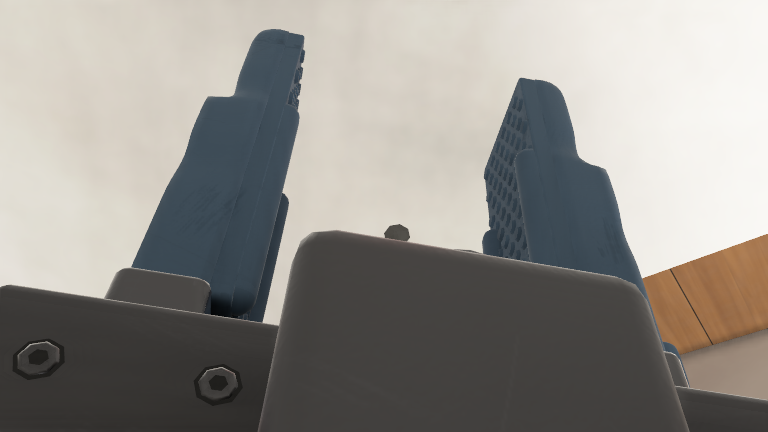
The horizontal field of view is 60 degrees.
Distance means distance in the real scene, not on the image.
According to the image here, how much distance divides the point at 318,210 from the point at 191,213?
287 mm

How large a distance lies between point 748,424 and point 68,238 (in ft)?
1.337

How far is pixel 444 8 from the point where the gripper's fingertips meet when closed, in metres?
0.159

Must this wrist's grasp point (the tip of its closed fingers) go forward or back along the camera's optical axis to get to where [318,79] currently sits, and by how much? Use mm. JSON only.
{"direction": "forward", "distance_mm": 170}

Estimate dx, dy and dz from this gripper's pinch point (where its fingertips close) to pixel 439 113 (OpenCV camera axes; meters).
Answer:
(0.024, -0.026, 0.180)

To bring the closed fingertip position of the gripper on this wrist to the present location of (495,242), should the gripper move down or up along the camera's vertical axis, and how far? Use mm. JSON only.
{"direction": "down", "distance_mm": 31}

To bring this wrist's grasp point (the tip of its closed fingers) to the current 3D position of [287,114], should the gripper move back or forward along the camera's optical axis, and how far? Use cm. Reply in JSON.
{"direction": "back", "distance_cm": 3.4}

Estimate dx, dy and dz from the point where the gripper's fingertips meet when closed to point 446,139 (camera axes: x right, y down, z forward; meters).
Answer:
(0.028, -0.014, 0.191)

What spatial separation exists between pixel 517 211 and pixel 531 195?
0.45 inches

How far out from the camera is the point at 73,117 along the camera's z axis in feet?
1.143

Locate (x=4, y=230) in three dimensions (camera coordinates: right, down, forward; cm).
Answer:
(-23.1, 0.9, 40.8)

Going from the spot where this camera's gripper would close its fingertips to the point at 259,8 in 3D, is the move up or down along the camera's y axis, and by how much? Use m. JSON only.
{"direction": "up", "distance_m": 0.069}

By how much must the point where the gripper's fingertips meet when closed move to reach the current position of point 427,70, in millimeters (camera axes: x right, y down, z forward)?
(17, -44, 164)

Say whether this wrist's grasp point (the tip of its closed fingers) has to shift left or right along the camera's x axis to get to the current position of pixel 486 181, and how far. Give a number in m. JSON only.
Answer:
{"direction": "right", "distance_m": 0.021}

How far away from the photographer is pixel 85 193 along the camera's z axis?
1.260 ft

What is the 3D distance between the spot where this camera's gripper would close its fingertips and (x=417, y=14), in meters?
0.159

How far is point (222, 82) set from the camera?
0.330m

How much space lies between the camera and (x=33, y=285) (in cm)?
44.2

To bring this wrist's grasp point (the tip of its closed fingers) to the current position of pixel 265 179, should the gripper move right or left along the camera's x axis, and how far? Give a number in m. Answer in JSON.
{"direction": "left", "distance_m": 0.023}

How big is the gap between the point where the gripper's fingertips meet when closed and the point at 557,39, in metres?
0.177
